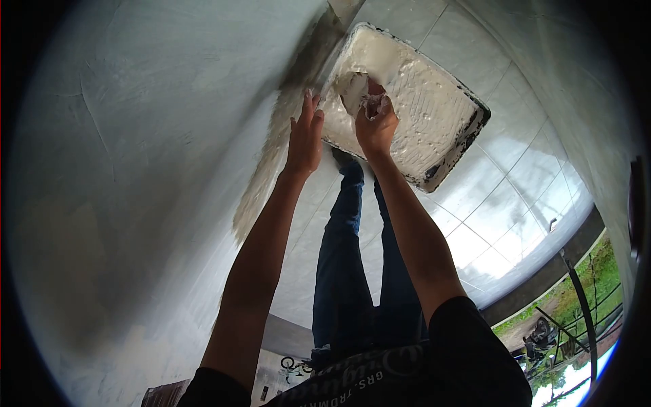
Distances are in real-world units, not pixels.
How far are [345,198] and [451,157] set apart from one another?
0.47 meters

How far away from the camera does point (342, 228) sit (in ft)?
2.19

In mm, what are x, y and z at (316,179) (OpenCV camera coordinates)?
(-49, -157, 1115)

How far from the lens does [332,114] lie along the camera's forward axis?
1.488 ft

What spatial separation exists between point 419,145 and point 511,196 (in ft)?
3.35

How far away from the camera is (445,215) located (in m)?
1.07

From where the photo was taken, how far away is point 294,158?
1.126 ft

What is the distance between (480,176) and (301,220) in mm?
1079

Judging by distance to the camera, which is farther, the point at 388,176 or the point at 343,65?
the point at 343,65

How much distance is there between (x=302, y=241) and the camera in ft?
4.66

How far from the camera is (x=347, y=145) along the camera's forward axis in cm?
45.4

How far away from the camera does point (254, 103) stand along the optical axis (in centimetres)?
39.0

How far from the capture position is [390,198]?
34.8 cm

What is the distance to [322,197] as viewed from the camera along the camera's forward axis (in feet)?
3.83

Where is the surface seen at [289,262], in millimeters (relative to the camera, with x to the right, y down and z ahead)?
(-281, 431, 1604)

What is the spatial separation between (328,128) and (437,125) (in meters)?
0.26

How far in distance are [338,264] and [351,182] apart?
1.393ft

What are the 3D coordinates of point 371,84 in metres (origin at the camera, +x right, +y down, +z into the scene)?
(0.090, -0.240, 0.344)

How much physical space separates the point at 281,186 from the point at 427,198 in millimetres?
915
